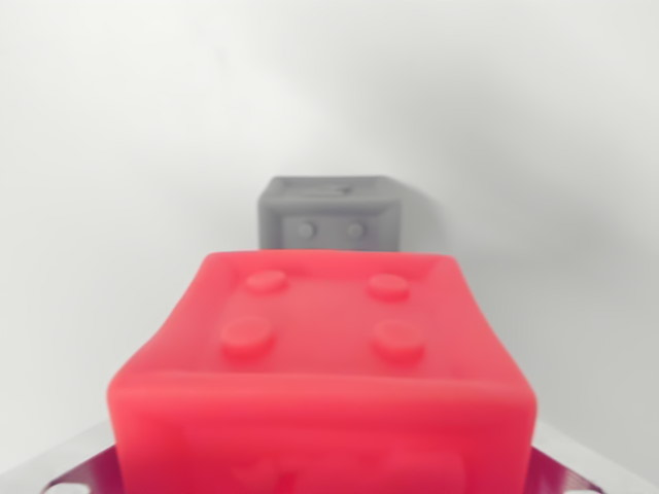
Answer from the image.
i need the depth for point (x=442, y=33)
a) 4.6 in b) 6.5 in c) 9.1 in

c

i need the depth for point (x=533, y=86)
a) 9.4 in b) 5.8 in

a

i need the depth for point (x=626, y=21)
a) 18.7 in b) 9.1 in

b

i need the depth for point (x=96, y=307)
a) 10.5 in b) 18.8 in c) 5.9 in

a

